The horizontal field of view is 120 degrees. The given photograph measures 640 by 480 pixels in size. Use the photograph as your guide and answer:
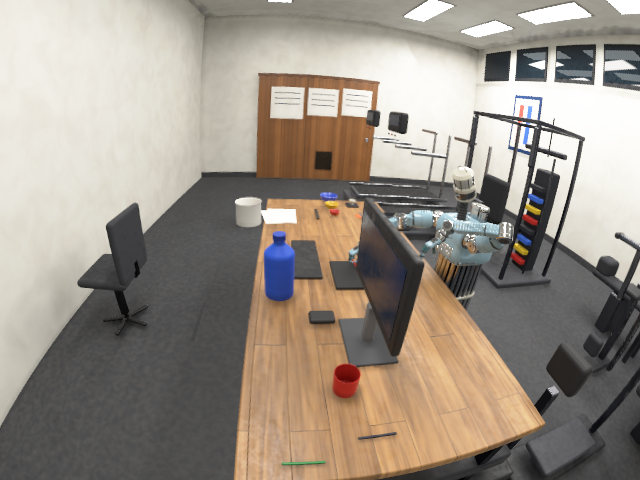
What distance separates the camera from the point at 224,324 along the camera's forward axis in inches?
95.64

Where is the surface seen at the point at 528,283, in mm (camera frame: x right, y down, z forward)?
(2630, 549, 3194)

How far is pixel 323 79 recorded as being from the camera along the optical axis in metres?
6.338

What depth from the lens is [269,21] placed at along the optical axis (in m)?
5.675

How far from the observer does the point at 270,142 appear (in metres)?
6.844

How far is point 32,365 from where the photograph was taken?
1.494 m

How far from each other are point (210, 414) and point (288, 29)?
23.825 ft

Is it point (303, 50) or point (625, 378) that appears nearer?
point (625, 378)

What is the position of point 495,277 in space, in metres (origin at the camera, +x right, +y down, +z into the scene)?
(2.128, 0.455, 3.255)

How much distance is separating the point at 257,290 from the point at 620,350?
7.614 feet

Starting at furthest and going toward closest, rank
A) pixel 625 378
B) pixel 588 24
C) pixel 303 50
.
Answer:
pixel 303 50
pixel 588 24
pixel 625 378

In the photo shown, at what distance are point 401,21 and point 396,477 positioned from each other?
296.36 inches

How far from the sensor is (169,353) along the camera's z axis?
6.676ft

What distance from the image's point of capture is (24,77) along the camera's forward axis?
1268 mm

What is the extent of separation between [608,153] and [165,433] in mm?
6337

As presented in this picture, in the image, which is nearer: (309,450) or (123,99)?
(309,450)

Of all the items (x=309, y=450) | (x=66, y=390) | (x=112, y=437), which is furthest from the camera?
(x=66, y=390)

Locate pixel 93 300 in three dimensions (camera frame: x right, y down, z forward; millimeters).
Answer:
(-2282, 610, 2437)

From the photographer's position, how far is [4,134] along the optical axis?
3.989 ft

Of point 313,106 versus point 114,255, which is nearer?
point 114,255

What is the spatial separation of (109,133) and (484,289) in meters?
4.691

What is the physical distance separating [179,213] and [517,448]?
5263 millimetres

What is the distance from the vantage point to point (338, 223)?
267.8cm
